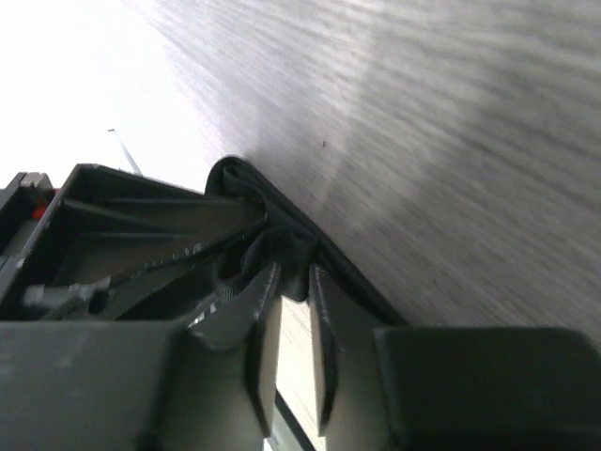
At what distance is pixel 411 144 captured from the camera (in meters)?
0.093

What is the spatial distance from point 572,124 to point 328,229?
89 mm

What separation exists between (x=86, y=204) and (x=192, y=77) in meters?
0.103

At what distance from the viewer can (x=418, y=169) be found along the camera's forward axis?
9.4 centimetres

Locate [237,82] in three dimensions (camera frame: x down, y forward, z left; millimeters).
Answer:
(-63, 162, 29)

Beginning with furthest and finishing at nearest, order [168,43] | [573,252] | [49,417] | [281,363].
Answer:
[281,363] → [168,43] → [573,252] → [49,417]

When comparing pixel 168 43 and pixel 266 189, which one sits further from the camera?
pixel 168 43

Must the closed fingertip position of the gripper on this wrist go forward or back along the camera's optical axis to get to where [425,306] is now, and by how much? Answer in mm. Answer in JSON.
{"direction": "back", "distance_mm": 39}

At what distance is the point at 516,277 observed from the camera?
8.1 centimetres

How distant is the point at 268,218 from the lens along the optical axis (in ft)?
0.536

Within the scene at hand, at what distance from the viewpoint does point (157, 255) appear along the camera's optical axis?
0.444 feet

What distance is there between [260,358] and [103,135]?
675mm

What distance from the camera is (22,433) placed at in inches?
1.14

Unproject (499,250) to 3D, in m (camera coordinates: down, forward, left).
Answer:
(0.006, 0.082, -0.044)

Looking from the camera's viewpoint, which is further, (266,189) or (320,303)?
(266,189)

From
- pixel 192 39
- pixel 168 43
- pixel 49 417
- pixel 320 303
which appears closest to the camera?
pixel 49 417

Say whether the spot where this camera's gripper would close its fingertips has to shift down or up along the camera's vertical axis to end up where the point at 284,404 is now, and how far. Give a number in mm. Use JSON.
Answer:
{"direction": "down", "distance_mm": 130}

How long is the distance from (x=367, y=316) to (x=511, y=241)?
36mm

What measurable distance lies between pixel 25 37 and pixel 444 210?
616mm

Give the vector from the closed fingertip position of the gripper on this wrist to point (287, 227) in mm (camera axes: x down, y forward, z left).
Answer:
(-17, 2, 3)

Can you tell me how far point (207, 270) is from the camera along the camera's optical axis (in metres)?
0.164

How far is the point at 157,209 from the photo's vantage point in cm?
15.6

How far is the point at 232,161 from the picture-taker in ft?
0.598

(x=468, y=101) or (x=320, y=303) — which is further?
(x=320, y=303)

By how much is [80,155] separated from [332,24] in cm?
66.2

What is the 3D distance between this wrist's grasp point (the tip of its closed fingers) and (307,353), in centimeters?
8.3

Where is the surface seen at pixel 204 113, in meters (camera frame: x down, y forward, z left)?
(-0.065, 0.212, 0.056)
